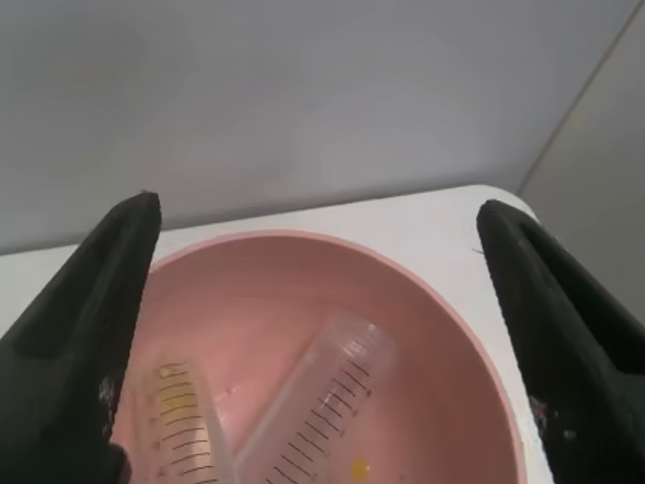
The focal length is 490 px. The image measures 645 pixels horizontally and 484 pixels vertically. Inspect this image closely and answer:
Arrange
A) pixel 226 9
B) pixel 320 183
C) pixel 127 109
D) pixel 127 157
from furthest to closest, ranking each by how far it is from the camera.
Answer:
pixel 320 183 → pixel 127 157 → pixel 127 109 → pixel 226 9

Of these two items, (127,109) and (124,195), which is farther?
(124,195)

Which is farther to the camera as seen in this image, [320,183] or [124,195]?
[320,183]

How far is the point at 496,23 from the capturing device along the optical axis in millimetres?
214

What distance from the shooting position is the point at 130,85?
0.191 meters

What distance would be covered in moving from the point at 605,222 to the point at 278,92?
0.281 meters

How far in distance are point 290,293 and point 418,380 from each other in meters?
0.062

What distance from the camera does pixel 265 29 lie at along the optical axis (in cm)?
18.6

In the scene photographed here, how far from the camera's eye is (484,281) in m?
0.275

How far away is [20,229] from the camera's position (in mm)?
247

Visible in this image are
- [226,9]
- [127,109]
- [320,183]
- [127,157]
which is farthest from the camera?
[320,183]

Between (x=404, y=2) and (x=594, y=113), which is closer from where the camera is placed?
(x=404, y=2)

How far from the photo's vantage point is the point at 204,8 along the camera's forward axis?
0.173 metres

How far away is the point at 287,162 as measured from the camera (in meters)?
0.254

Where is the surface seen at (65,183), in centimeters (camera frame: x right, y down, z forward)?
(-12.5, -2.9, 22.6)

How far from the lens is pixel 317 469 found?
0.676 feet

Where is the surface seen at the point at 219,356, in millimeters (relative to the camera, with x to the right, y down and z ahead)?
(-46, 51, 214)

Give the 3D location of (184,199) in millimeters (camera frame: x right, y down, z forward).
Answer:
(-75, -23, 260)

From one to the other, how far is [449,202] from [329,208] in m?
0.073

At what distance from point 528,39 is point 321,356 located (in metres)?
0.169

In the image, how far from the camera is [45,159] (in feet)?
0.691

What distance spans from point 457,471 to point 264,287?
0.326 ft

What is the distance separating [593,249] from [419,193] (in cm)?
18.8
